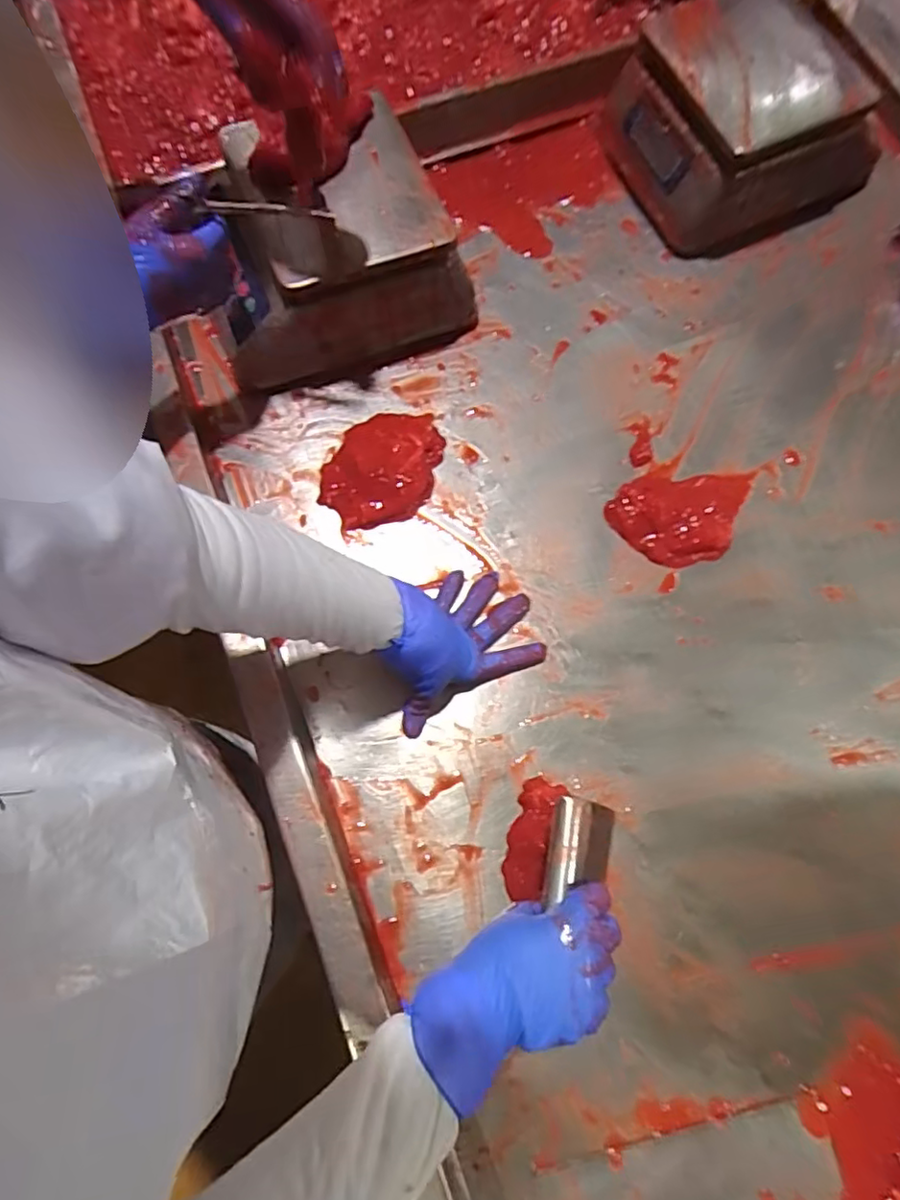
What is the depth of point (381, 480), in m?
0.65
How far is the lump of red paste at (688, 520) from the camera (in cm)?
66.2
